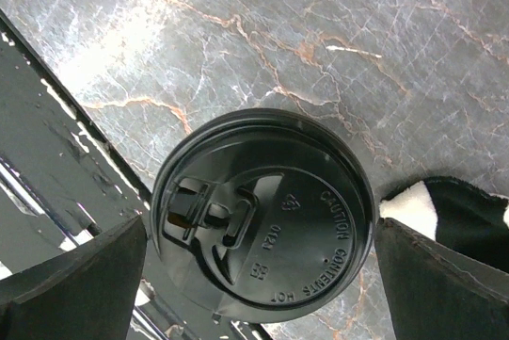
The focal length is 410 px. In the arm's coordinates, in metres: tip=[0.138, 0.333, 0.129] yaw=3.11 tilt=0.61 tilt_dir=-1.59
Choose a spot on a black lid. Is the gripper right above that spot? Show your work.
Black lid: pixel (263, 209)
Where the gripper would land: (259, 221)
Offset right in the picture ≈ 0.001 m
Offset up in the picture ≈ 0.005 m
Picture right, in the arm's axes = (cos(yaw), sin(yaw)) = (cos(3.11), sin(3.11)) = (-1.000, 0.032)
Picture up, in the arm's axes = (-sin(yaw), cos(yaw)) = (-0.032, -1.000)
Move = offset right * picture right + offset up * picture up = 0.001 * (-1.000, 0.032) + 0.005 * (-0.032, -1.000) = (-0.001, -0.005) m
Target = tip + move = (0.138, 0.333) + (-0.001, -0.005) = (0.137, 0.328) m
Length of the move = sqrt((-0.001)^2 + (-0.005)^2) = 0.005 m
Lined up (within 0.02 m)? 0.005 < 0.02, so yes
